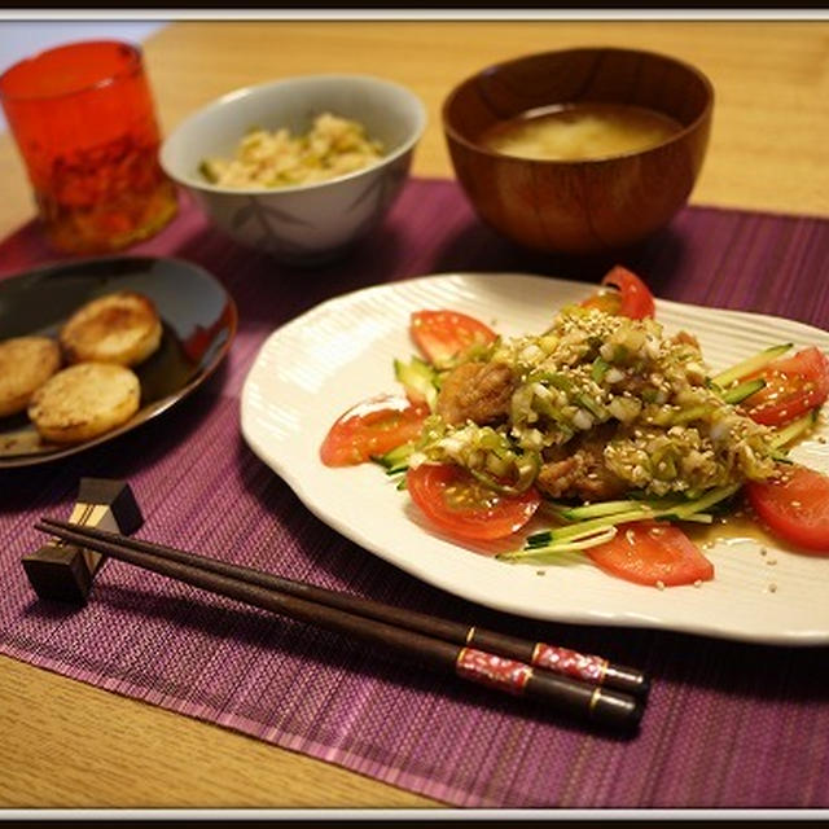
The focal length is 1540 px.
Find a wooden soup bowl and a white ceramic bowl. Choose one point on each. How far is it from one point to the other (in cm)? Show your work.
Wooden soup bowl: at (591, 183), depth ≈ 63.8 cm
White ceramic bowl: at (301, 205), depth ≈ 69.4 cm
Offset in the image plane ≈ 12.5 cm
Depth offset = 69.4 - 63.8 = 5.6 cm
Distance = sqrt(offset in the image plane^2 + depth offset^2) = sqrt(12.5^2 + 5.6^2) = 13.7 cm
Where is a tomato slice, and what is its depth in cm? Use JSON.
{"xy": [468, 503], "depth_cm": 54.5}
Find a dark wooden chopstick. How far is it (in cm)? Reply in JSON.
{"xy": [362, 627], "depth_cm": 51.4}
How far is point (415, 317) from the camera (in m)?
0.657
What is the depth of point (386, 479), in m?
0.578
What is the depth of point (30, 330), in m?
0.709
